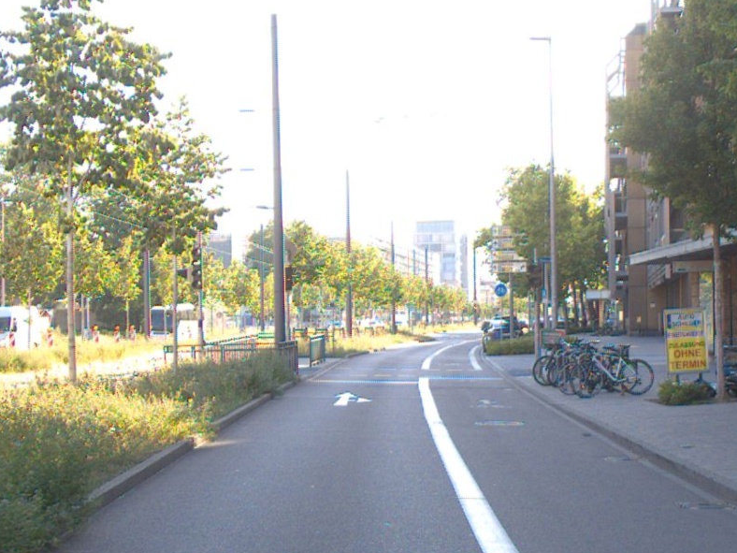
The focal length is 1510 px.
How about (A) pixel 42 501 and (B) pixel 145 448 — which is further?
(B) pixel 145 448

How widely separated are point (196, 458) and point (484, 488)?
3903 mm

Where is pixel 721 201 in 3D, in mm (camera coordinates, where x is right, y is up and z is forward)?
(6330, 1278, 26993)

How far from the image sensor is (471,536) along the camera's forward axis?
1110cm

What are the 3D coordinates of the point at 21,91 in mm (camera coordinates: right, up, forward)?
(-4371, 2227, 19236)

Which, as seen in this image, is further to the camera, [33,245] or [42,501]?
[33,245]

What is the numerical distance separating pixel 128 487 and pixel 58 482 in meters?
3.23

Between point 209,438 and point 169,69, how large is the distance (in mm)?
4607

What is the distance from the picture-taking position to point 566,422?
23.7m

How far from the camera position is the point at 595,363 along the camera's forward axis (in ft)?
99.7

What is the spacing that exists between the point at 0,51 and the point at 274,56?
24341mm

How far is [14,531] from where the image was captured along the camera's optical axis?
8.42 meters

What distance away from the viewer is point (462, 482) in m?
15.2

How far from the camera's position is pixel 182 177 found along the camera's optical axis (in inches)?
1125

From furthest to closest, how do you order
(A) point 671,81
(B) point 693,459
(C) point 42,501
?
1. (A) point 671,81
2. (B) point 693,459
3. (C) point 42,501

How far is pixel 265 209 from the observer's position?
42909 millimetres

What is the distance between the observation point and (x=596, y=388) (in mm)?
30110

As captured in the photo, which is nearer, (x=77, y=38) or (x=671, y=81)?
(x=77, y=38)

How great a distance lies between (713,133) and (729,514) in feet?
47.6

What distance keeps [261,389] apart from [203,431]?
33.4ft

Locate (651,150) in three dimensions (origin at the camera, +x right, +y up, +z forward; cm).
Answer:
(499, 213, 2662)

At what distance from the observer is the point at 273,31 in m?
43.1

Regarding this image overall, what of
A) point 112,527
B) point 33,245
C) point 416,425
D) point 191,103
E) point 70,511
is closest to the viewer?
point 70,511
